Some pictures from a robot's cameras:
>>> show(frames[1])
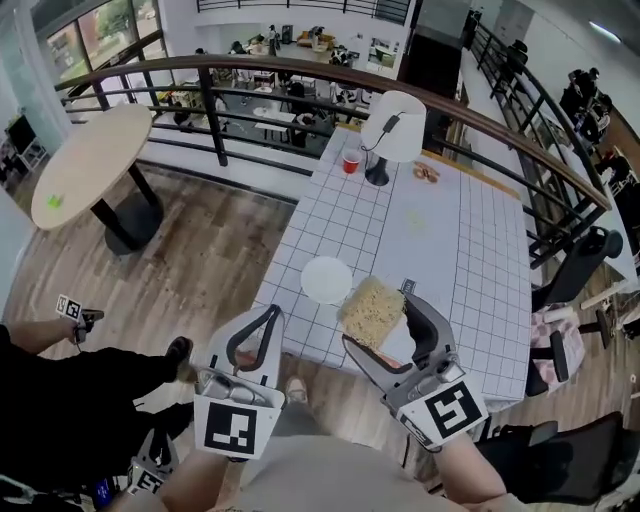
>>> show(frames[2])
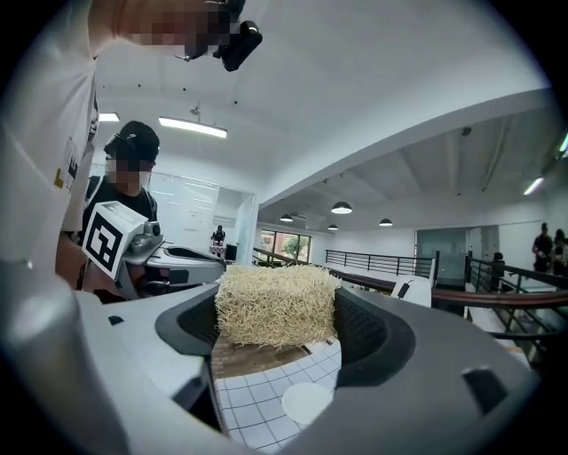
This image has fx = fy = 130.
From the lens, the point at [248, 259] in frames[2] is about 3.45 m away.
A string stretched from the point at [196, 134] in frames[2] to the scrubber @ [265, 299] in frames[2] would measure 3.60 m.
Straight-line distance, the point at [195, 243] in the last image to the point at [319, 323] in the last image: 3.38 m.
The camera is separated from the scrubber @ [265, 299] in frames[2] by 0.07 m.
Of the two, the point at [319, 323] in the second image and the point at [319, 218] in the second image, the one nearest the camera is the point at [319, 323] in the second image.
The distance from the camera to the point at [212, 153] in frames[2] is 2.95 m.
